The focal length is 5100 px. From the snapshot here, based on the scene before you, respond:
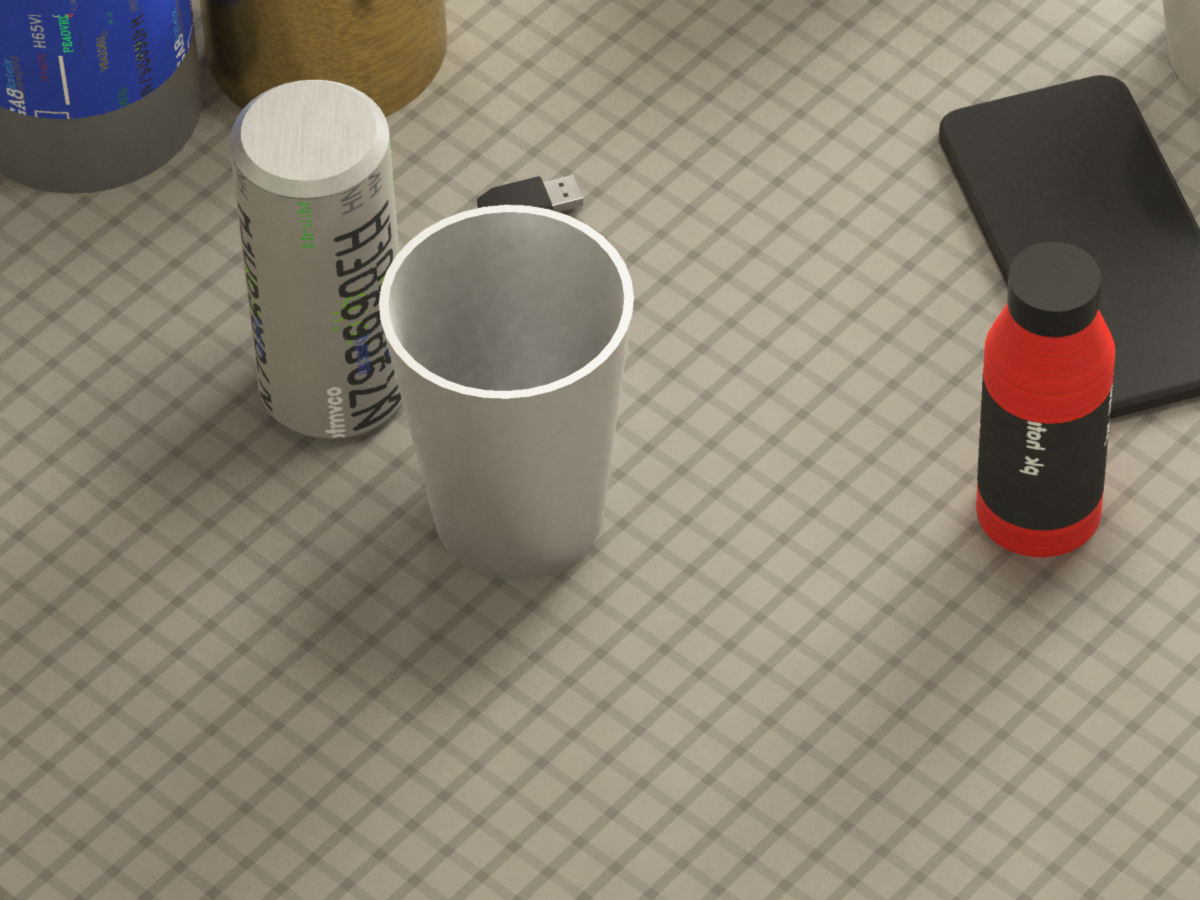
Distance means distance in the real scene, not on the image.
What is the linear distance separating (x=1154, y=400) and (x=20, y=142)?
0.418 meters

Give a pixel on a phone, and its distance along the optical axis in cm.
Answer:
(1098,204), 182.7 cm

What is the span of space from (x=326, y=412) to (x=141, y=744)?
0.141 m

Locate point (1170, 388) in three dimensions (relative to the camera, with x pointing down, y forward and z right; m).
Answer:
(-0.021, 1.773, 0.198)

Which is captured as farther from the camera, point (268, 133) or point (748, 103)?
point (748, 103)

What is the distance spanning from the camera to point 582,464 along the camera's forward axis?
5.551ft

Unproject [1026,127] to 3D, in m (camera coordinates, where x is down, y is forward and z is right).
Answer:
(-0.117, 1.852, 0.155)

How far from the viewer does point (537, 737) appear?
169.6 centimetres

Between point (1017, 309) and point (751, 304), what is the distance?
6.93 inches

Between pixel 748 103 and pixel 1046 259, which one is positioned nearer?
pixel 1046 259

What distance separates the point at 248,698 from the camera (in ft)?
5.606

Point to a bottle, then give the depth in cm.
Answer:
(1045, 405), 167.5 cm

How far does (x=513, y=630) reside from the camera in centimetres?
172.4

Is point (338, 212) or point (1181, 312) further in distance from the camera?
point (1181, 312)

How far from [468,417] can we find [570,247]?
0.077 metres

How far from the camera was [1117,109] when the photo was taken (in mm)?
1856

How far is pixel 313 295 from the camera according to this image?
1.713 meters

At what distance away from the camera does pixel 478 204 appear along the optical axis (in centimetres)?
183.8

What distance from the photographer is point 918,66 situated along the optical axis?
188.3 centimetres
